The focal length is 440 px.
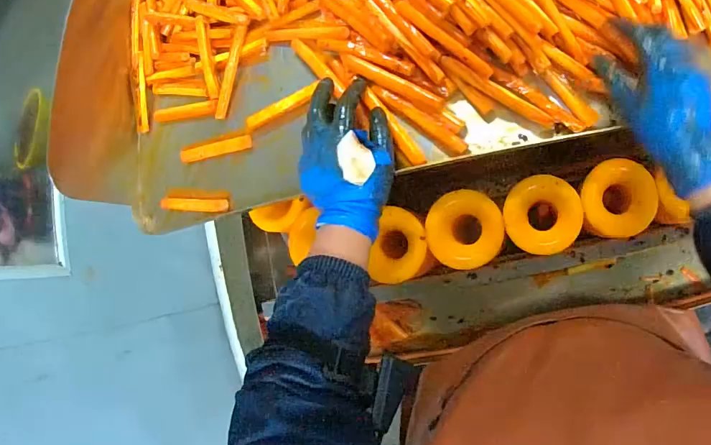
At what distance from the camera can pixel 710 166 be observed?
257 mm

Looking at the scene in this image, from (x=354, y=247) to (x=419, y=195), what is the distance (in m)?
0.351

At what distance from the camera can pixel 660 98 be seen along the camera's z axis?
0.277 m

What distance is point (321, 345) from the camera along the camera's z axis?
34.9cm

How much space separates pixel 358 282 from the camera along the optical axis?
39.1 cm

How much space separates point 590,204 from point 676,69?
0.184 metres

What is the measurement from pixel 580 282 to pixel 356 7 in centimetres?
48.5

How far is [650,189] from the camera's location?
0.381 meters

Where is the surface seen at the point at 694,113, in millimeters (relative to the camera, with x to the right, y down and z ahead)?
(262, -88, 266)

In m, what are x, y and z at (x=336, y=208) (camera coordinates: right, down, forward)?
(-0.018, -0.014, 0.434)

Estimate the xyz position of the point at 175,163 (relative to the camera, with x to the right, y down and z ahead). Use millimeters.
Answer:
(-274, -81, 619)

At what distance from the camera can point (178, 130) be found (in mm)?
615

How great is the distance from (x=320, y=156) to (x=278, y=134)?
121mm

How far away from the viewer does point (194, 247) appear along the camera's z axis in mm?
2239

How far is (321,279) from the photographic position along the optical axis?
38.2 centimetres

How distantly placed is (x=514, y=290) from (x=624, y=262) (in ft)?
0.592

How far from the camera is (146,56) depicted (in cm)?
62.0

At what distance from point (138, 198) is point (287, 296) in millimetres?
395
